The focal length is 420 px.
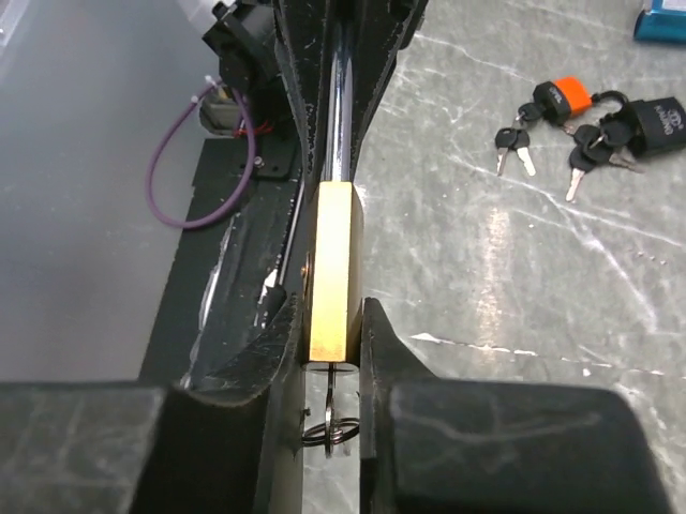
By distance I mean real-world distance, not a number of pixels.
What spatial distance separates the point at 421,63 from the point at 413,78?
2.4cm

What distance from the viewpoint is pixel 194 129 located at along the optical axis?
1.682ft

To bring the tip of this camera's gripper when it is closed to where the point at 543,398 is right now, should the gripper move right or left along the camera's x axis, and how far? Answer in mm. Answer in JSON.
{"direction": "right", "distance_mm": 21}

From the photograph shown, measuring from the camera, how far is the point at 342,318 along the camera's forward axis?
10.4cm

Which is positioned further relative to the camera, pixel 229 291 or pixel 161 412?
pixel 229 291

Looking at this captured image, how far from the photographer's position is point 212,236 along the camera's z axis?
0.46 meters

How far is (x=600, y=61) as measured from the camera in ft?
1.53

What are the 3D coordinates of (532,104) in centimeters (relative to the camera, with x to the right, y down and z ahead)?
(19.2, -15.9, 44.2)

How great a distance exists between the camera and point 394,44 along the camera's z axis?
0.14 m

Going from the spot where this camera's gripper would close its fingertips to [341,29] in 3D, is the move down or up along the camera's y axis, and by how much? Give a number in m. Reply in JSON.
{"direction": "up", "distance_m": 0.092}

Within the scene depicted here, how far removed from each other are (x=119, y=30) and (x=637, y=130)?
66.9cm

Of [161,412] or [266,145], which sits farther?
[266,145]

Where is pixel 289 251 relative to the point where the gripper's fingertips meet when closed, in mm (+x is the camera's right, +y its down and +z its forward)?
(-59, -22, 297)

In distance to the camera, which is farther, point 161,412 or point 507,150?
point 507,150

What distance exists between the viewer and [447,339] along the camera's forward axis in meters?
0.39

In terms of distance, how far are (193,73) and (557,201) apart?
0.47 m

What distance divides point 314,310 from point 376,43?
91 millimetres

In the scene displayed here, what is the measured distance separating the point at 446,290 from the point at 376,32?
300 millimetres

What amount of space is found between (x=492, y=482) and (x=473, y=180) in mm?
437

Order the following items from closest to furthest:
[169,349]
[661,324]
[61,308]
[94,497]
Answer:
[94,497], [661,324], [169,349], [61,308]

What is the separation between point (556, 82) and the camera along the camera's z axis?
1.442 ft

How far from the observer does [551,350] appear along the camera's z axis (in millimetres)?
371

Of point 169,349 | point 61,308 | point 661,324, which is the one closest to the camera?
point 661,324

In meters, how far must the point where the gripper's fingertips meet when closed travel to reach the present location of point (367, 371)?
0.07

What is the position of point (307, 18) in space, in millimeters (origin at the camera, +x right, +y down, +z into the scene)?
(-14, -75, 134)

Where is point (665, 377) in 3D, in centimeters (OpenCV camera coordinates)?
(26.5, 10.3, 35.1)

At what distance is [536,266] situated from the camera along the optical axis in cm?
39.9
